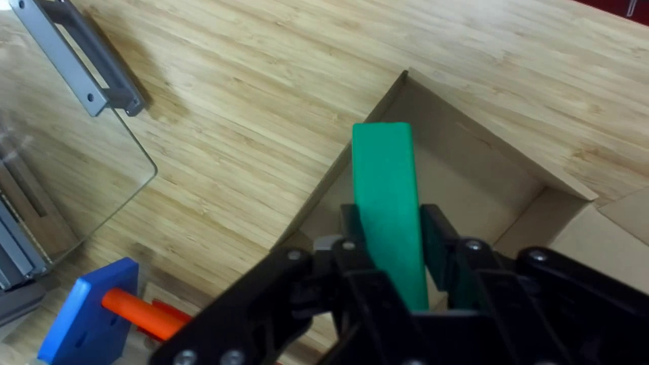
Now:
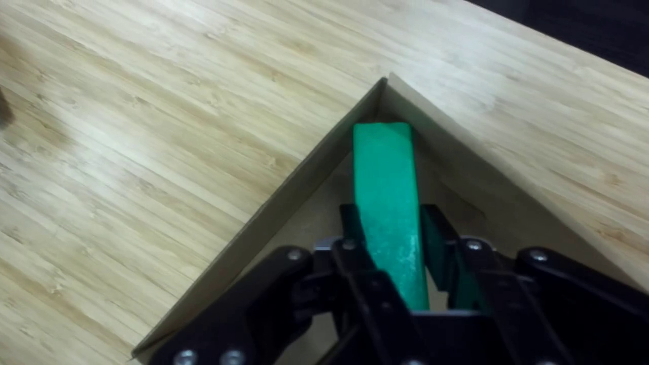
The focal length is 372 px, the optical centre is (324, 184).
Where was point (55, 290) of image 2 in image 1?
[203, 212]
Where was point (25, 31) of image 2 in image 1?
[147, 34]
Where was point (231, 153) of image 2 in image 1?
[305, 113]
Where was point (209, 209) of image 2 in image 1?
[295, 154]
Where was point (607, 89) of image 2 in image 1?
[598, 36]
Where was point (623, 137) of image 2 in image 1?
[608, 75]
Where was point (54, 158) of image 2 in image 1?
[185, 127]
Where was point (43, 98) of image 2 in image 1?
[170, 84]
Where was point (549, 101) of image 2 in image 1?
[548, 50]
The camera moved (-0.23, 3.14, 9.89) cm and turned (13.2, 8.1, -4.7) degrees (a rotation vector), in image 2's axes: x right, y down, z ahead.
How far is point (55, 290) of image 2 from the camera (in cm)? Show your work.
In image 1: (203, 212)
Lens distortion: small
With the camera's turn undone = (203, 212) rotated by (-13.2, -8.1, 4.7) degrees = (129, 292)
Parallax in x = 129 − 55 = 74 px
Pixels from centre = 129 − 324 = -195 px
Depth = (focal length × move right − pixels from centre × move ahead) ÷ parallax = (372 × (-0.23) − (-195) × 9.89) ÷ 74 = (-85.56 − (-1928.55)) ÷ 74 = 1842.99 ÷ 74 = 24.9 cm
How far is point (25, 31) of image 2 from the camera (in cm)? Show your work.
In image 1: (147, 34)
Lens distortion: small
With the camera's turn undone = (147, 34) rotated by (-13.2, -8.1, 4.7) degrees = (103, 103)
Parallax in x = 103 − 25 = 78 px
Pixels from centre = 103 − 324 = -221 px
Depth = (focal length × move right − pixels from centre × move ahead) ÷ parallax = (372 × (-0.23) − (-221) × 9.89) ÷ 78 = (-85.56 − (-2185.69)) ÷ 78 = 2100.13 ÷ 78 = 26.9 cm
